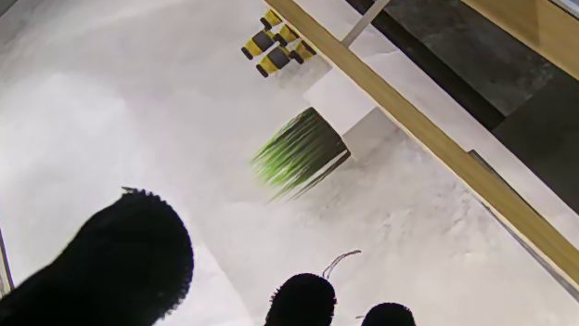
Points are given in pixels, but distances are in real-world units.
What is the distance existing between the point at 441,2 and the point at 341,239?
309mm

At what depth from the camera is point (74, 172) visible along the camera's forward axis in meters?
0.878

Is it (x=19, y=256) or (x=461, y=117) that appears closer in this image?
(x=461, y=117)

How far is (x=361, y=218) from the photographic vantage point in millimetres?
586

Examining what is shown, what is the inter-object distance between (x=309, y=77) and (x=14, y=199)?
618mm

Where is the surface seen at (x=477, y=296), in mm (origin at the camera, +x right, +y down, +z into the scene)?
(193, 137, 502)

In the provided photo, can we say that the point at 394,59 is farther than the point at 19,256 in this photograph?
No

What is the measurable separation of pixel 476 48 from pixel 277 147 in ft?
0.884

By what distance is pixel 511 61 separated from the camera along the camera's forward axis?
564 millimetres

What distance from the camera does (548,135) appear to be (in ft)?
1.709

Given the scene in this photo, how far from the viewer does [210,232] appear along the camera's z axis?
0.687m

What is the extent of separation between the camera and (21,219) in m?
0.916

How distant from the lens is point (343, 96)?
65.5cm

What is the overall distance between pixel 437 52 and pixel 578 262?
0.391 meters

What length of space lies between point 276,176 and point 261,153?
0.144ft

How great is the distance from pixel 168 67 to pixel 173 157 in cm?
15.6

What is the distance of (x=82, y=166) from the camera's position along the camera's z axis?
871 millimetres

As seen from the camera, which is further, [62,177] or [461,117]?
[62,177]

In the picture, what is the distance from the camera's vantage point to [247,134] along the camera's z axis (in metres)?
0.708

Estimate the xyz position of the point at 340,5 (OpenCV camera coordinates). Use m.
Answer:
(0.067, -0.202, 0.676)

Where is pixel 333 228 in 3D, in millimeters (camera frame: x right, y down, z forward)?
(53, 78, 598)
